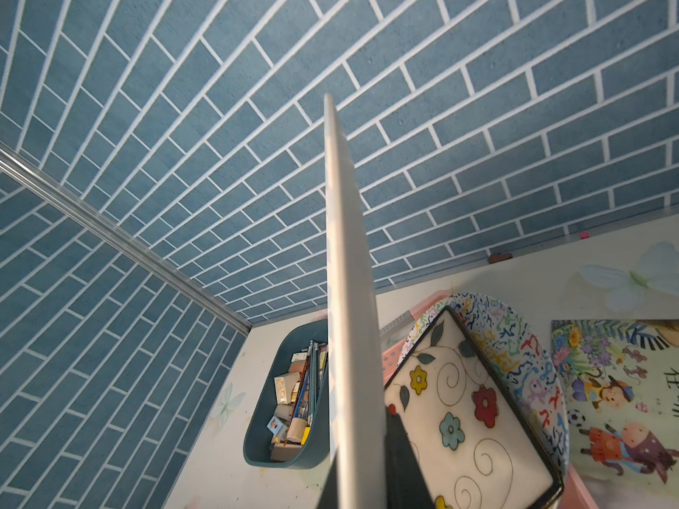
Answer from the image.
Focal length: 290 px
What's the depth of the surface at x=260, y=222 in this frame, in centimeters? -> 63.8 cm.
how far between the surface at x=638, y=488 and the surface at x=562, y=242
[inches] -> 12.4 in.
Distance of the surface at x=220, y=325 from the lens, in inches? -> 36.1 in.
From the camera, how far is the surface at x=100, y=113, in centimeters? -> 54.4 cm.
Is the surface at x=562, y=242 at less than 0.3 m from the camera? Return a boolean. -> False
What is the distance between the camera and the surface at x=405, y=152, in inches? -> 17.0 in.
